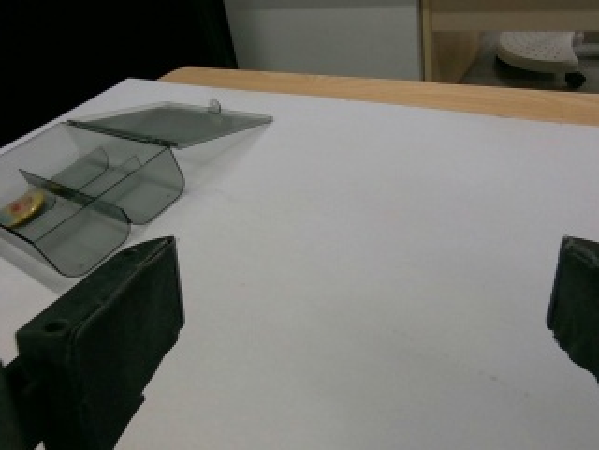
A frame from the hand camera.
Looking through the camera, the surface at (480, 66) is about 176.4 centimeters away.
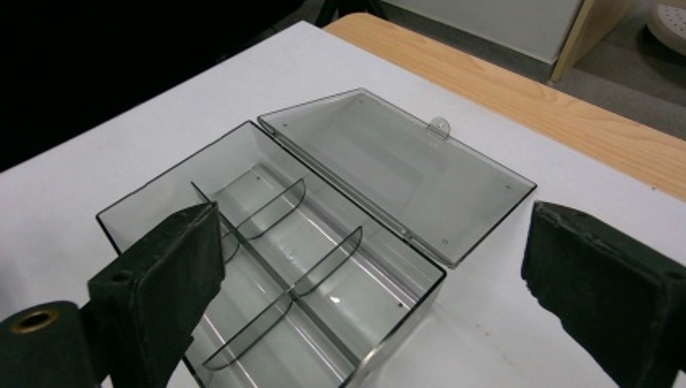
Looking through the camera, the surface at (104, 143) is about 33.2 centimeters away.
